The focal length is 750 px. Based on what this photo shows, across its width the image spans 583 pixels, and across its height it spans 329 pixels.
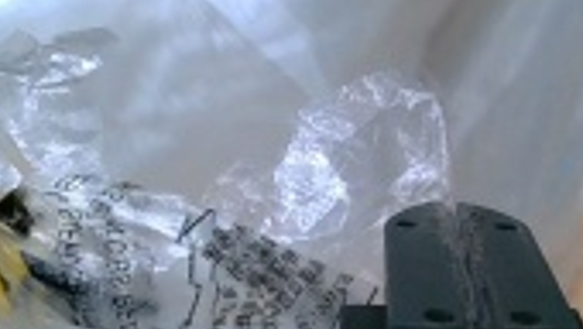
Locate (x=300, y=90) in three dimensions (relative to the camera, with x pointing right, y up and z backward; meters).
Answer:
(0.003, 0.016, -0.172)

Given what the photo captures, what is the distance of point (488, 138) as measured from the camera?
0.741ft

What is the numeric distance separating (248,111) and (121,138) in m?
0.029

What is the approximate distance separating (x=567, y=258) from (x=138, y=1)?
0.246 metres

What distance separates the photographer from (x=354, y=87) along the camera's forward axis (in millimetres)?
172

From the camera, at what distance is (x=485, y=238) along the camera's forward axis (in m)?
0.109

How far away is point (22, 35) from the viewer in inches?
6.46

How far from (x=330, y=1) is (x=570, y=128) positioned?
4.22 inches

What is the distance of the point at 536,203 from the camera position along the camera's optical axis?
0.783ft

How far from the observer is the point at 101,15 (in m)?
0.167

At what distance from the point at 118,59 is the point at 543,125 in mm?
130

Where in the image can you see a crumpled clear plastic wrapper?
(128, 313)

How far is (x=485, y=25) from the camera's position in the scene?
21.6 cm

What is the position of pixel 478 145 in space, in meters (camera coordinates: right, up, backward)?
(0.058, 0.006, -0.226)

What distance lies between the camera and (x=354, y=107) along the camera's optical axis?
168 mm
